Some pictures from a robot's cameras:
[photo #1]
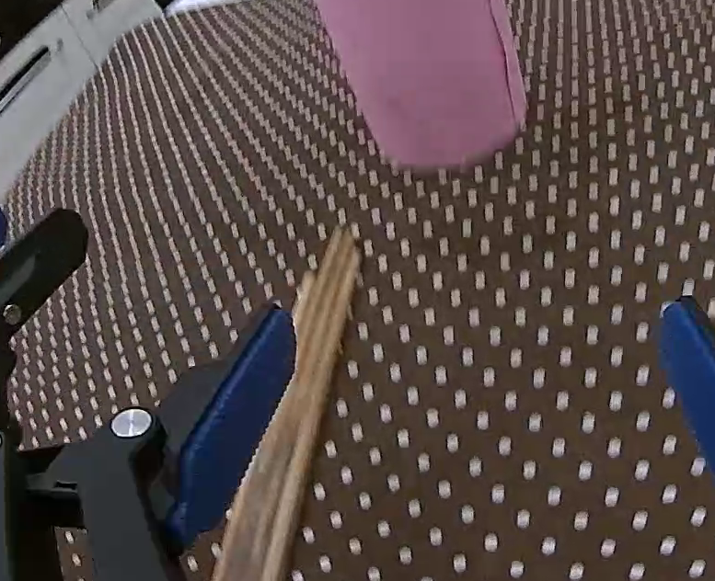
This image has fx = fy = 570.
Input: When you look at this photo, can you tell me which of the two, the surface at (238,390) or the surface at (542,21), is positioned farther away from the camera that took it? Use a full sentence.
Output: Of the surface at (238,390) and the surface at (542,21), the more distant from the viewpoint is the surface at (542,21).
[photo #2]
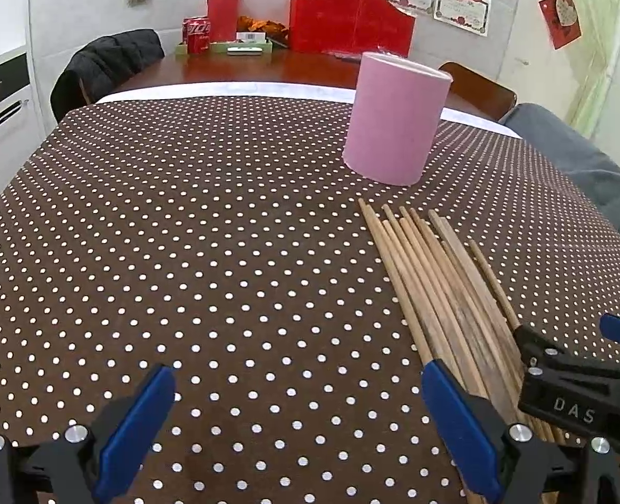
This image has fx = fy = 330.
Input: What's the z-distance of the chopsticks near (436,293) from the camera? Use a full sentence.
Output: From where the picture was taken, the chopsticks near (436,293) is about 18.8 centimeters away.
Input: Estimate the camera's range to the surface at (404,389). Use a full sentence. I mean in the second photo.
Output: Looking through the camera, the surface at (404,389) is about 14.1 centimeters away.
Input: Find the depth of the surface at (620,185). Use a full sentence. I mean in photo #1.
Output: The distance from the camera to the surface at (620,185) is 20.8 centimeters.
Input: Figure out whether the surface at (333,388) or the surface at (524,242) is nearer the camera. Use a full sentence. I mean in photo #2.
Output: Of the two, the surface at (524,242) and the surface at (333,388), the one nearest the camera is the surface at (333,388).
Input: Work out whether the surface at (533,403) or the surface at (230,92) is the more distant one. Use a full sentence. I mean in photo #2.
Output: Seen from the camera, of the surface at (533,403) and the surface at (230,92) the further one is the surface at (230,92).
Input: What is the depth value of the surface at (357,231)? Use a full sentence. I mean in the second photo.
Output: The surface at (357,231) sits 22.5 centimeters from the camera.
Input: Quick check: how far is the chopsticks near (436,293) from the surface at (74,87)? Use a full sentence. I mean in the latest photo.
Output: Going straight from the chopsticks near (436,293) to the surface at (74,87) covers 73.0 centimeters.
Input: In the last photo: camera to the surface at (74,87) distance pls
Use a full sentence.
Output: The z-distance from the camera to the surface at (74,87) is 47.4 centimeters.
